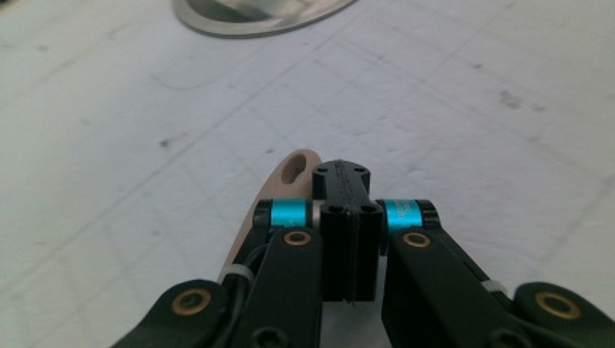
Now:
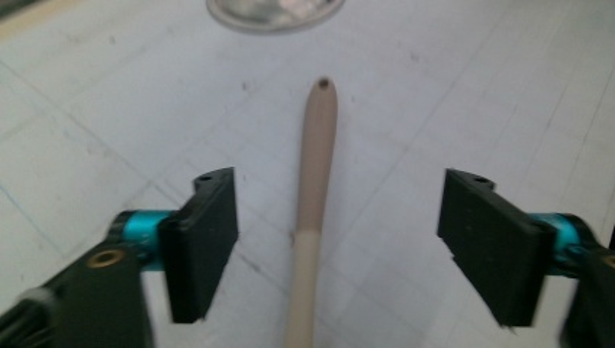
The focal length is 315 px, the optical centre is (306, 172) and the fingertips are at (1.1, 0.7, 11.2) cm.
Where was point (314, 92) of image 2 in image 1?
[271, 184]
